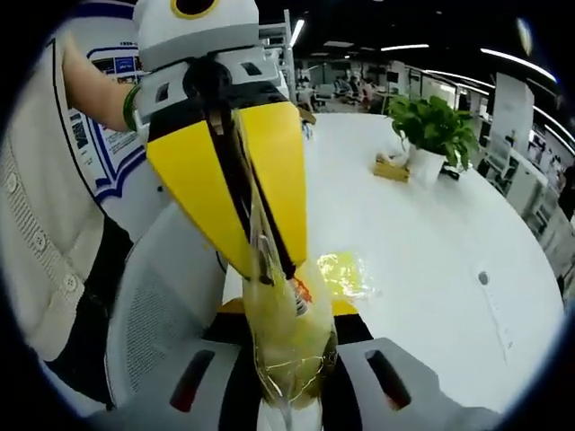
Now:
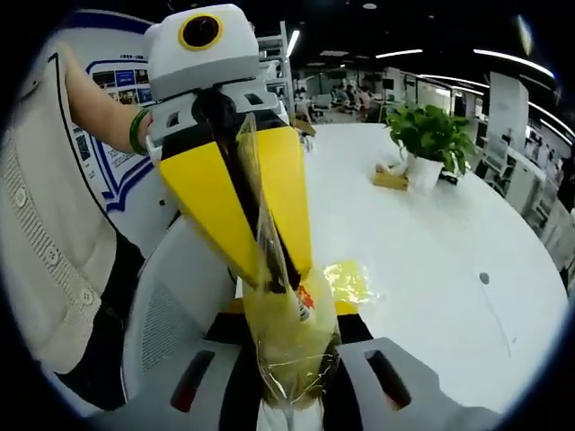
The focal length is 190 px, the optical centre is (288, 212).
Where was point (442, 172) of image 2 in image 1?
[444, 167]
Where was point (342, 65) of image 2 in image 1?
[347, 57]
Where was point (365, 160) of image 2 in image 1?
[366, 150]
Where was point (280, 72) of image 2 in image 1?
[283, 60]
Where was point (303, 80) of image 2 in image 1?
[306, 69]
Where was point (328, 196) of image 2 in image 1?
[326, 184]
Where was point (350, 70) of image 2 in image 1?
[355, 62]
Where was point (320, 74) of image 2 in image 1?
[324, 64]
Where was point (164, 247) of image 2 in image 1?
[154, 232]
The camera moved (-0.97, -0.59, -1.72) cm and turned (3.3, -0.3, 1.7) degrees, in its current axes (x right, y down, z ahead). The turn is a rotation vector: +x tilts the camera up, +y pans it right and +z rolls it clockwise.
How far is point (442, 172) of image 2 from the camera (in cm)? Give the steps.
In image 1: (444, 167)
Lens distortion: too large to triangulate
Estimated depth ~ 64.7 cm
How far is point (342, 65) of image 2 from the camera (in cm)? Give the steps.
In image 1: (347, 57)
Lens distortion: too large to triangulate
Estimated depth ~ 414.9 cm
